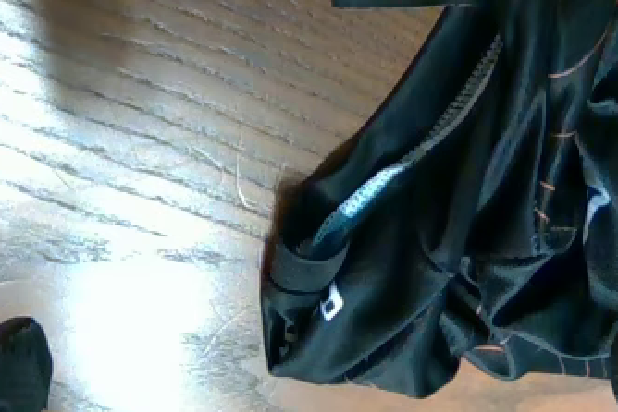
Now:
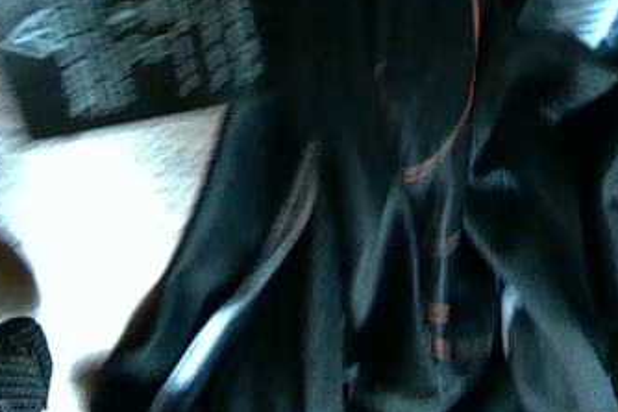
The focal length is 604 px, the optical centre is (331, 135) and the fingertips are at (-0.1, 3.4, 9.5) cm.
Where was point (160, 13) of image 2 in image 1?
out of view
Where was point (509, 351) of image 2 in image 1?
[586, 242]
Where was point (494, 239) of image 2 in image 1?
[595, 151]
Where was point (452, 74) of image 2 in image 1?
[598, 13]
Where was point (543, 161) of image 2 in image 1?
out of view
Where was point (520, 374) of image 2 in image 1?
[591, 262]
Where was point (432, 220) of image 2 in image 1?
[559, 116]
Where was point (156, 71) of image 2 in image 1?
out of view
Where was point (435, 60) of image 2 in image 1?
out of view
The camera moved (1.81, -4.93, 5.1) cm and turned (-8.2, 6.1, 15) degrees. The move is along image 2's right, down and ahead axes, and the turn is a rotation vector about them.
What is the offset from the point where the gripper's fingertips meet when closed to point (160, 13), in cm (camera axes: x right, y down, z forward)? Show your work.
Same point in image 1: out of view, so can't triangulate
Estimated depth ≈ 8.5 cm
Right of the camera = (x - centre x) · depth / focal length = (160 - 331) · 8.5 / 604 = -2.4 cm
Down from the camera = (y - centre y) · depth / focal length = (13 - 135) · 8.5 / 604 = -1.7 cm
From the fingertips = (right, down, depth) - fingertips = (-2.4, -1.7, 8.5) - (-0.1, 3.4, 9.5) = (-2.3, -5.1, -1.0) cm
Between the fingers? no
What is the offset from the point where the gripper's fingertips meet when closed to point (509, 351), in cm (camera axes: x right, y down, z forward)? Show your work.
Same point in image 1: (586, 242)
Lens distortion: small
Corrected for the turn = (586, 242) rotated by (8.2, -6.1, -15) degrees = (519, 95)
Shift in y = 95 - 351 = -256 px
Pixels from centre = 95 - 135 = -40 px
Depth = (focal length · move down - pixels from centre · move ahead) / shift = (604 · (-4.93) - (-40) · 5.1) / (-256) = (-2977.72 - (-204)) / (-256) = -2773.72 / (-256) = 10.8 cm
Right of the camera = (x - centre x) · depth / focal length = (509 - 331) · 10.8 / 604 = 3.2 cm
Down from the camera = (y - centre y) · depth / focal length = (351 - 135) · 10.8 / 604 = 3.9 cm
From the fingertips = (right, down, depth) - fingertips = (3.2, 3.9, 10.8) - (-0.1, 3.4, 9.5) = (3.3, 0.5, 1.3) cm
Between the fingers? maybe
